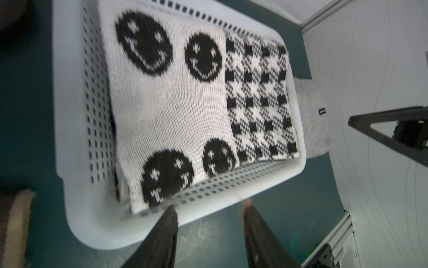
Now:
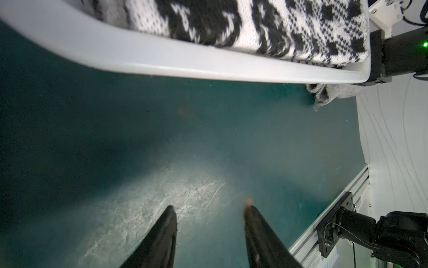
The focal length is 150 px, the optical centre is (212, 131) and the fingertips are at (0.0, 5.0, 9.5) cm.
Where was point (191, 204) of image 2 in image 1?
out of view
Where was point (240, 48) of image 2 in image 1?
[195, 184]
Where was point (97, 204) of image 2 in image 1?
out of view
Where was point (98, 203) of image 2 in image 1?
out of view
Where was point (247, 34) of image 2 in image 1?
[198, 177]
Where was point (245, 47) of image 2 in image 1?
[199, 182]
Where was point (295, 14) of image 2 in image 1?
[240, 138]
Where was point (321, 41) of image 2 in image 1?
[264, 146]
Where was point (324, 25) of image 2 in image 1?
[267, 134]
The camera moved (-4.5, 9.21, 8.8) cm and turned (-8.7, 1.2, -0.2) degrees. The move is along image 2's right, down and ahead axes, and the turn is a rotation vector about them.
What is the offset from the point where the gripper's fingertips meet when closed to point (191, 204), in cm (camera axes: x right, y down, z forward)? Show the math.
Same point in image 1: out of view, so can't triangulate
Depth by eye ≈ 17.2 cm
Right of the camera ≈ -2.4 cm
Down from the camera ≈ 7.9 cm
Offset = (right, down, depth) − fingertips = (-2.4, 7.9, 17.2) − (0.0, 5.0, 9.5) = (-2.4, 2.9, 7.7) cm
Would the fingertips close on that exact spot? no
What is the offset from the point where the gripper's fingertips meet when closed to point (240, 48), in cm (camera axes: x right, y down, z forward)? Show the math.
Same point in image 1: (195, 184)
Lens distortion: small, but non-square pixels can throw off triangulation
Depth by eye ≈ 11.0 cm
Right of the camera ≈ 2.1 cm
Down from the camera ≈ -5.7 cm
Offset = (right, down, depth) − fingertips = (2.1, -5.7, 11.0) − (0.0, 5.0, 9.5) = (2.1, -10.7, 1.5) cm
Would the fingertips close on that exact spot? no
